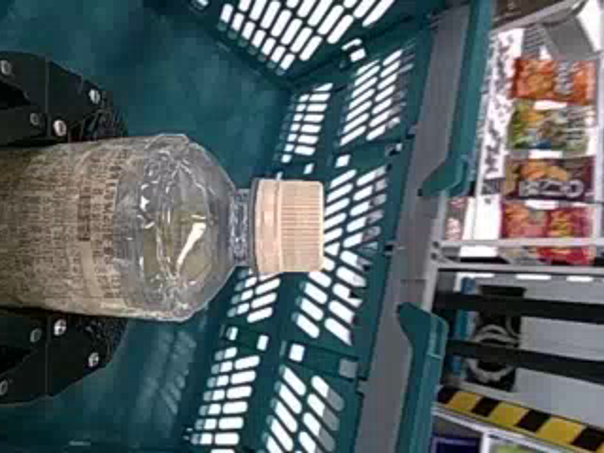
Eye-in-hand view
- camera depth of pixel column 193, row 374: 40.7 cm
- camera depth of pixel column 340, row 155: 37.9 cm
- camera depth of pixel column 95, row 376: 34.7 cm
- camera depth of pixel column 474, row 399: 187.5 cm
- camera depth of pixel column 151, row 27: 39.2 cm
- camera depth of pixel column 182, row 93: 41.1 cm
